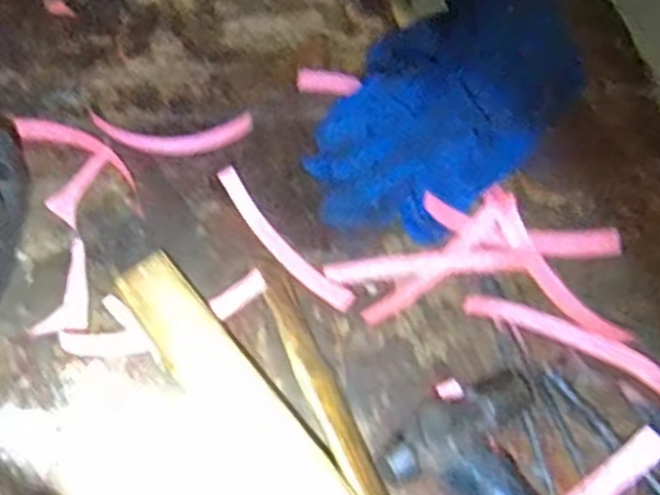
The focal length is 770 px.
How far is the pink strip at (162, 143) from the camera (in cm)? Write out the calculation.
Edges: (95, 125), (252, 125)
True span ≈ 13.0 cm
Span in pixels = 252 - 95 = 157 px
Distance from the camera = focal length · true span / span in pixels = 770 · 13.0 / 157 = 63.8 cm
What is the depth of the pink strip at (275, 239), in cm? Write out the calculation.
Edges: (217, 173), (347, 310)
True span ≈ 13.9 cm
Span in pixels = √((347 - 217)² + (310 - 173)²) = 189 px
Distance from the camera = focal length · true span / span in pixels = 770 · 13.9 / 189 = 56.6 cm
